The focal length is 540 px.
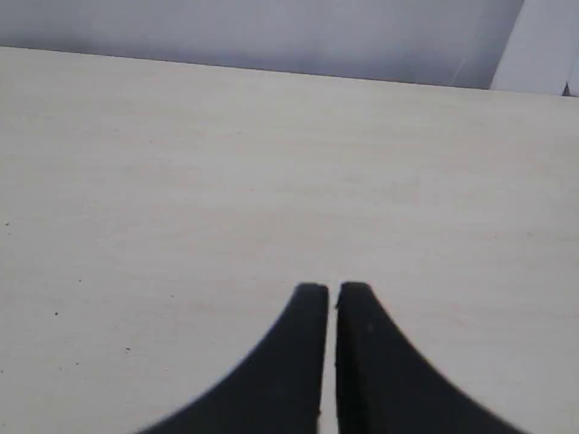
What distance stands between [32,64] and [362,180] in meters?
0.41

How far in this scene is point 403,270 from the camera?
0.39m

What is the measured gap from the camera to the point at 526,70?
0.69 m

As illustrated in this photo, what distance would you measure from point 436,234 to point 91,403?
275mm

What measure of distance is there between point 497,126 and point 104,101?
0.43 meters

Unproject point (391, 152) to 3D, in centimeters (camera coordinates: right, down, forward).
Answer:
(10.3, -6.5, 53.9)

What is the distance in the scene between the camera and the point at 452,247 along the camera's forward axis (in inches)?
16.56

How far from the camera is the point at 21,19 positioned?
26.75 inches

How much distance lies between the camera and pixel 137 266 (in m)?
0.38

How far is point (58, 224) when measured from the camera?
15.94 inches

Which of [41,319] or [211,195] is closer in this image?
[41,319]

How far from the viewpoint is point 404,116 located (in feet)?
2.01

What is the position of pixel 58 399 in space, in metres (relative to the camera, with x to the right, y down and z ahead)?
(-0.119, 0.094, 0.291)

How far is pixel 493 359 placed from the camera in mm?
332

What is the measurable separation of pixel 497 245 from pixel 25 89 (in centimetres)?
49.1

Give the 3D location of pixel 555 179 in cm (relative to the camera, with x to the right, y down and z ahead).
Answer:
(26.4, -3.7, 52.3)

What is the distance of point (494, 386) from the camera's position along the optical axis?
12.41 inches

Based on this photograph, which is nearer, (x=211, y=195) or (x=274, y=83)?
(x=211, y=195)

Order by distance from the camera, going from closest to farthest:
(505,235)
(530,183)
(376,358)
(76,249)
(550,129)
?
(376,358), (76,249), (505,235), (530,183), (550,129)

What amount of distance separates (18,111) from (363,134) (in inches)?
13.38

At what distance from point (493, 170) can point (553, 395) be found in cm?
26.5

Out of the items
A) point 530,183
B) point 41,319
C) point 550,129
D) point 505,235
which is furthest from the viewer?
point 550,129
